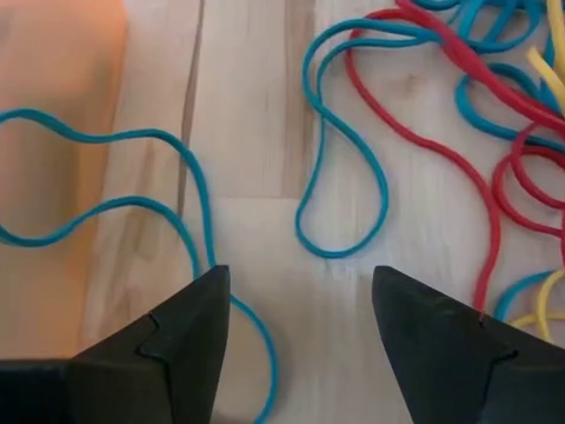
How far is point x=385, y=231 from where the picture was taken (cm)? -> Roughly 12.4 cm from the viewpoint.
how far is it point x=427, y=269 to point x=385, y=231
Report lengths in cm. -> About 1.7 cm apart.
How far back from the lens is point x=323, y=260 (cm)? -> That's 12.2 cm.
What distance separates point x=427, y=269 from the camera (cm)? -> I'd say 12.1 cm.
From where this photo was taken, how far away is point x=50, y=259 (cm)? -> I'd estimate 10.4 cm.
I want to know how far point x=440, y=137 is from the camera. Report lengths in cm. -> 13.2 cm from the camera.
